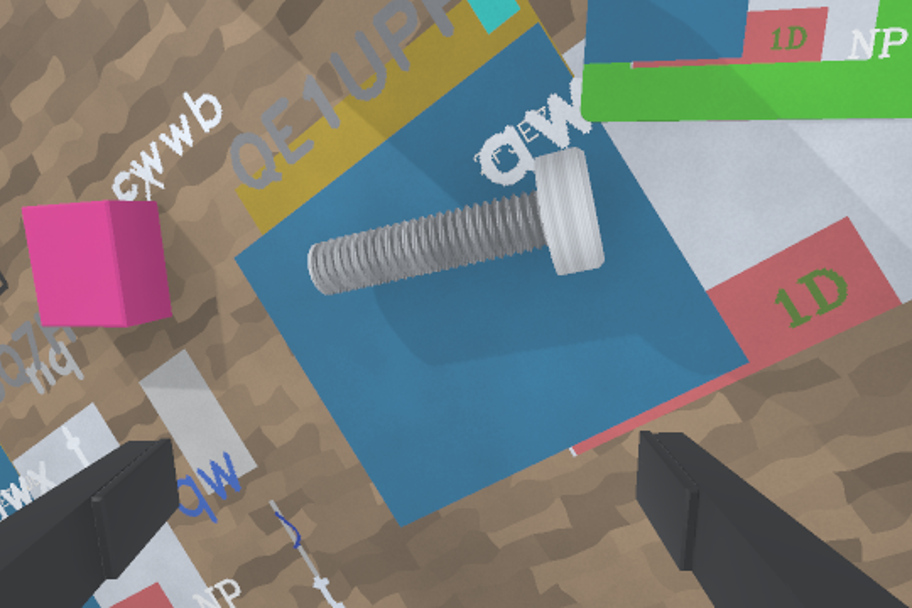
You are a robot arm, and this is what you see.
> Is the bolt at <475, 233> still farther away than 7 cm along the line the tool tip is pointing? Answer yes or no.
no
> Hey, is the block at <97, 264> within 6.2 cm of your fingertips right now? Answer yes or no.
no
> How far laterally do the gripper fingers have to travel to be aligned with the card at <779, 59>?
right: 89 mm
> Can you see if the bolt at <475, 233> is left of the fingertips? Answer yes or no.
no
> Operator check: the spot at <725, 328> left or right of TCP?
right
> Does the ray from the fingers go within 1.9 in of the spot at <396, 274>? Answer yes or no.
yes
